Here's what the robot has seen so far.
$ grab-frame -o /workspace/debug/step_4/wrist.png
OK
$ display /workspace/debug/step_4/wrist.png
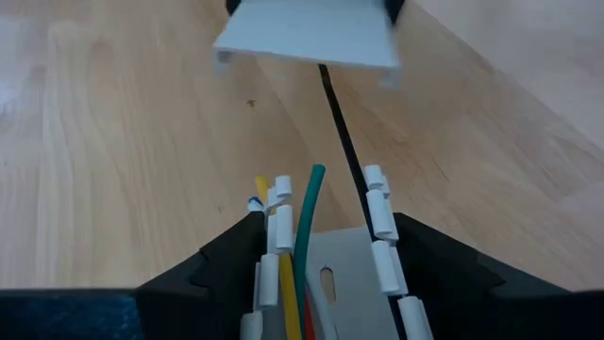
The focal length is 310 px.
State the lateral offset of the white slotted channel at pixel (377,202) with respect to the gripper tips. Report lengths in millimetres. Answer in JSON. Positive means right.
{"right_mm": 11}
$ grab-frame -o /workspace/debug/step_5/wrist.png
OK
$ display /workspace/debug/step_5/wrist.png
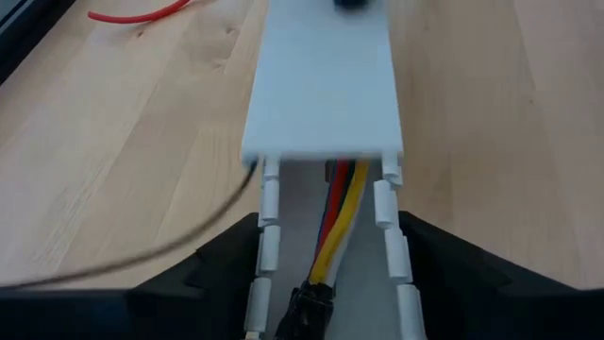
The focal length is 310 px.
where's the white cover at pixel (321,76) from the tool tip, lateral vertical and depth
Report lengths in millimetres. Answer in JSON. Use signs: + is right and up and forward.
{"right_mm": -4, "up_mm": 50, "forward_mm": 17}
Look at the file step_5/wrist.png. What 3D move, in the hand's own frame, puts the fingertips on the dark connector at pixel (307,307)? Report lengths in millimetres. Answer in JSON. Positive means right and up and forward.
{"right_mm": -9, "up_mm": -13, "forward_mm": -25}
